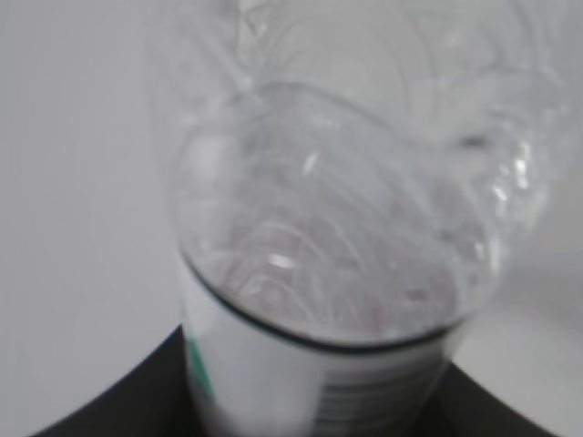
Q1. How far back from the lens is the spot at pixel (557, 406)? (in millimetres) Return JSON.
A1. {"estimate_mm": 267}

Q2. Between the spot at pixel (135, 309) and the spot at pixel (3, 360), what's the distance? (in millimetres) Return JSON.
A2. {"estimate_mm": 76}

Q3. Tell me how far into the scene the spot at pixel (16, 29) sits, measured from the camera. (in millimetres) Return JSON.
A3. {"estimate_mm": 297}

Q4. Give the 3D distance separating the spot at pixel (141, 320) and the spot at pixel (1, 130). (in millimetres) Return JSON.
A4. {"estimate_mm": 149}

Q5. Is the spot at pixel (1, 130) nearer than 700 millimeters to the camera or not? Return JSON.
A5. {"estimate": true}

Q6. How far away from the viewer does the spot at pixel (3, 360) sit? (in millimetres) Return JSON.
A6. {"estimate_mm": 263}

